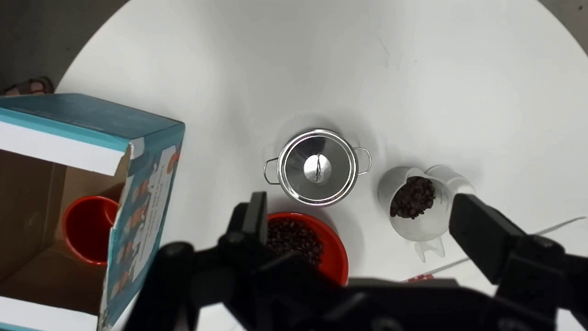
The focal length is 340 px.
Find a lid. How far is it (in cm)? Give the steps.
Pixel: (298, 172)
Endpoints: (278, 167), (357, 167)
Span in pixels = 357 - 278 = 79 px
Physical span ≈ 9.6 cm
Depth = focal length * physical span / span in pixels = 340 * 9.6 / 79 = 41.3 cm
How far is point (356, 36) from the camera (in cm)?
44.4
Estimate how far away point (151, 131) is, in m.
0.370
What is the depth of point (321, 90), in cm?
45.8
